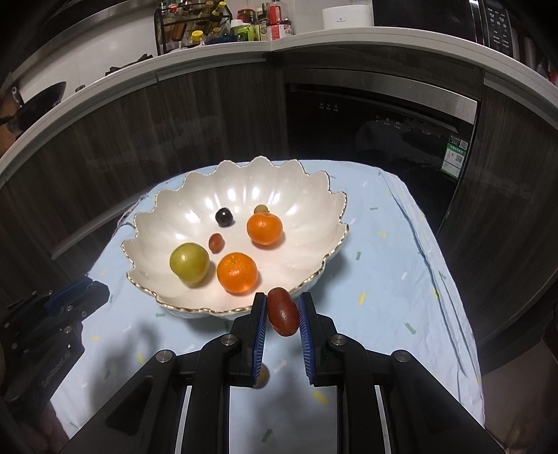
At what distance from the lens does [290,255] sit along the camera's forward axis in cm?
26.4

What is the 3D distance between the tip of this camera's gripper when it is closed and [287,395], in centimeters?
10.1

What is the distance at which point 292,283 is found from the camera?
0.220m

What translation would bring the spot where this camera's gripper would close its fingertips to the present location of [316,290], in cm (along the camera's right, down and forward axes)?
(3.8, 1.7, 10.4)

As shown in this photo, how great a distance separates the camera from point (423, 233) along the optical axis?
270 mm

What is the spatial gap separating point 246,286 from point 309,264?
2.83 inches

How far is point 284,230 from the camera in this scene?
0.987ft

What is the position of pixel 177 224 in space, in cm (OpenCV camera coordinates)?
(-16.3, -2.7, 30.8)

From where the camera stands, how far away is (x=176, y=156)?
0.571 m

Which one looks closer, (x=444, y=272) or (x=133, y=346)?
(x=133, y=346)

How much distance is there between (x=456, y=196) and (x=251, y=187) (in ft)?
1.355

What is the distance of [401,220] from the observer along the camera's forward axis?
29.5cm

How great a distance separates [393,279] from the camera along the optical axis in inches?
8.94

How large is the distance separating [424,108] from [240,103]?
53.9cm

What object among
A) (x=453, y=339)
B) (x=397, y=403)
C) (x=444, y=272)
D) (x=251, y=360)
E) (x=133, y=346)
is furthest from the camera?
(x=444, y=272)

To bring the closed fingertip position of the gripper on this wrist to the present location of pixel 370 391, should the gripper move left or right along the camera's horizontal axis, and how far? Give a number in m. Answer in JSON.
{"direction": "right", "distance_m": 0.025}

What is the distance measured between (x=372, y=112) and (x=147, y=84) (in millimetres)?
590

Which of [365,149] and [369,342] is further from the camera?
[365,149]

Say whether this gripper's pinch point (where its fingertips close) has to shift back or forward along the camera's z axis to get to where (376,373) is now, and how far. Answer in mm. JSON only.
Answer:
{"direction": "back", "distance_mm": 69}

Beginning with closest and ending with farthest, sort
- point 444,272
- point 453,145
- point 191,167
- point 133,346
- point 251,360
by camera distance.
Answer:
point 251,360, point 133,346, point 444,272, point 453,145, point 191,167

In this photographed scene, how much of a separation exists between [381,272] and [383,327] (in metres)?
0.072

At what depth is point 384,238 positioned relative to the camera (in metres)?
0.276

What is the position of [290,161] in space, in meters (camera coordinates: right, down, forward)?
(0.014, -0.126, 0.325)

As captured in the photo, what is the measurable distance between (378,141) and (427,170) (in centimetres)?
14.1

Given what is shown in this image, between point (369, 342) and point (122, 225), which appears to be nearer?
point (369, 342)

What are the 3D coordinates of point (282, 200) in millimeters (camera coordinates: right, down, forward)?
(1, -63, 328)

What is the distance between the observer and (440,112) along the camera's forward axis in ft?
0.898
